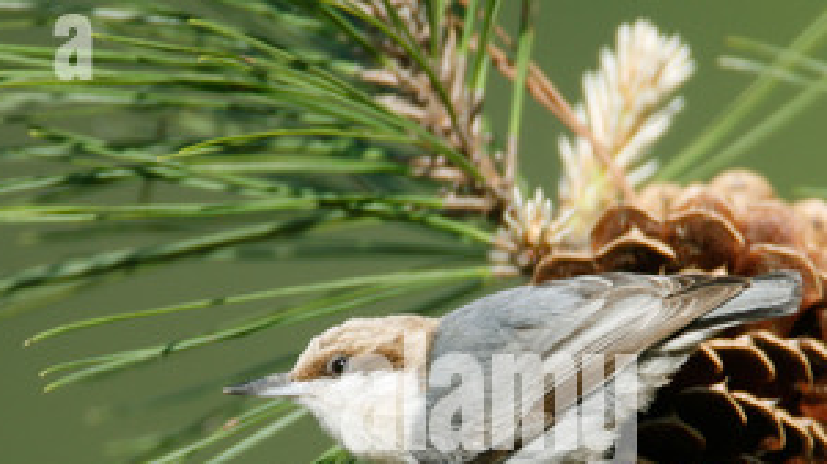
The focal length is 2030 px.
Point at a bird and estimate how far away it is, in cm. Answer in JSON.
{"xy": [520, 377], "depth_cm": 37.9}
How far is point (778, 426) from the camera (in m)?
0.333
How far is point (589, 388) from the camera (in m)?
0.377
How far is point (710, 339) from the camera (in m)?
0.351
